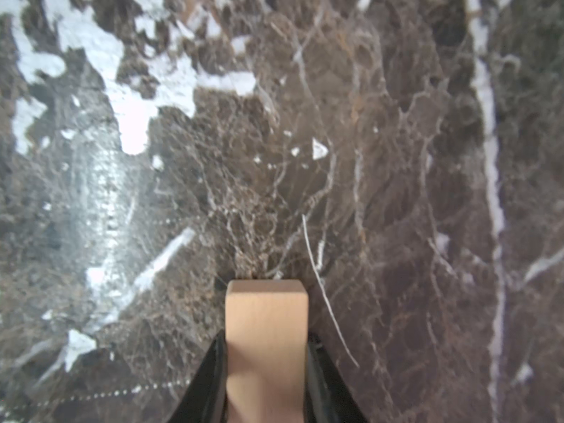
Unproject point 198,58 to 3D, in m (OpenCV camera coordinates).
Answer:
(-0.031, -0.053, 0.086)

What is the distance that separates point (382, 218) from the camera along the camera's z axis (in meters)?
0.100

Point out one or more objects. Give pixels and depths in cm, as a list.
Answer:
- plank (266,308): 8.2 cm

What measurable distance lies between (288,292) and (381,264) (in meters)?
0.044

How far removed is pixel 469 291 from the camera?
0.108 m

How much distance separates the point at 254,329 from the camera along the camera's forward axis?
8.2 centimetres

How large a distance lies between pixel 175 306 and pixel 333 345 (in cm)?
6.8

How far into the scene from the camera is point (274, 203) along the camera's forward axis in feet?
0.308

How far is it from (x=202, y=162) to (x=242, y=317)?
0.055 meters

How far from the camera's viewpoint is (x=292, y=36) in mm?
89

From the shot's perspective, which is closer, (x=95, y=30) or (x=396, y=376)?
(x=95, y=30)

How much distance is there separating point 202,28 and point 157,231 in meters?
0.073

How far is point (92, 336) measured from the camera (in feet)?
0.296

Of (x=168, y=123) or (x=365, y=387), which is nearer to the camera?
(x=168, y=123)

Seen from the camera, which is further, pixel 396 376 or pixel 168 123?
pixel 396 376

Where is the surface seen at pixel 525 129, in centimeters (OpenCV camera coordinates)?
(9.8, -3.1, 10.4)

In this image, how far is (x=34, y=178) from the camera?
0.082 m

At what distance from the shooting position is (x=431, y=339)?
10.8 cm
